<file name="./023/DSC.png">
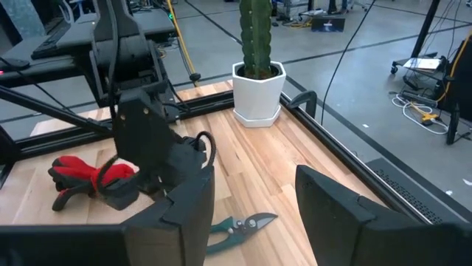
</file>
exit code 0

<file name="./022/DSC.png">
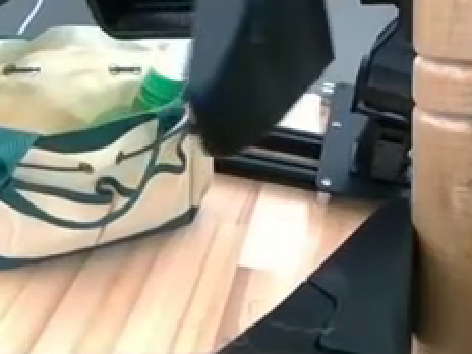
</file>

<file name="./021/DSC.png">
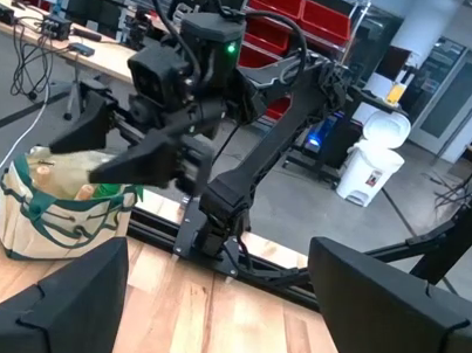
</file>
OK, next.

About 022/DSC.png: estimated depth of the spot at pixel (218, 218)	0.62 metres
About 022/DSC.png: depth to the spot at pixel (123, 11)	0.19 metres
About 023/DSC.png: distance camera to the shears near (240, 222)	0.41 metres
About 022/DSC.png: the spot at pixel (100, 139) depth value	0.48 metres
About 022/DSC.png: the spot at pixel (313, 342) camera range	0.06 metres
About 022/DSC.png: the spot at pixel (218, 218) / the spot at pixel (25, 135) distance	0.21 metres
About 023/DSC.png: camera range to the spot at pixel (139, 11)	1.28 metres
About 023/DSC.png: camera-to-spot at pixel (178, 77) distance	3.05 metres
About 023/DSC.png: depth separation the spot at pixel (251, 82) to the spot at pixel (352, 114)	1.57 metres
